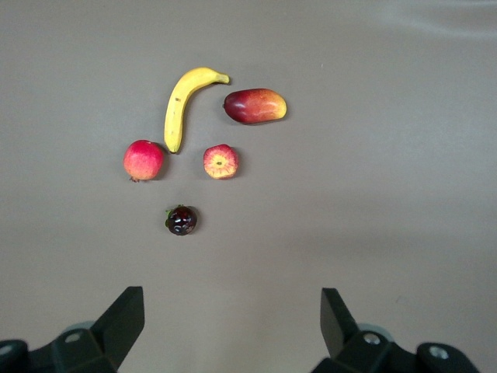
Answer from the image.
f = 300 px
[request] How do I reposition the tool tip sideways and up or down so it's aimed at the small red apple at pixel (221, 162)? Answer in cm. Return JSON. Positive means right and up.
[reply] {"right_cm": -4.6, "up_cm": 7.7}
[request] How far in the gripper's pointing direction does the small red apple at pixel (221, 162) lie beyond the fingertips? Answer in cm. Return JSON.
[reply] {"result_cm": 41.8}
